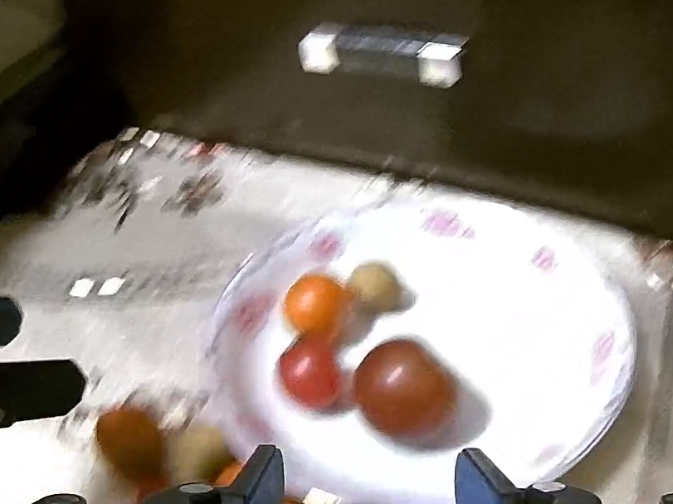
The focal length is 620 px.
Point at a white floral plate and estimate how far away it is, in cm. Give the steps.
Position in the image: (535, 336)
Edges: (211, 380), (634, 342)
Apparent size = sqrt((634 - 211)^2 + (380 - 342)^2) = 425 px
Actual size ≈ 17.2 cm
Distance from the camera = focal length * actual size / apparent size = 620 * 17.2 / 425 = 25.1 cm
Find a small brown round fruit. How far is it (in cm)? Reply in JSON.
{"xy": [129, 440], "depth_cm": 23.2}
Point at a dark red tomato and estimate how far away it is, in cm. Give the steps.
Position in the image: (309, 370)
Edges: (299, 338), (320, 409)
Apparent size = sqrt((320 - 299)^2 + (409 - 338)^2) = 74 px
Actual size ≈ 3.0 cm
Distance from the camera = focal length * actual size / apparent size = 620 * 3.0 / 74 = 25.1 cm
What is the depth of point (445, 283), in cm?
30.2
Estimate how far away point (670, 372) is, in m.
0.260
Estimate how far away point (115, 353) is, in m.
0.294
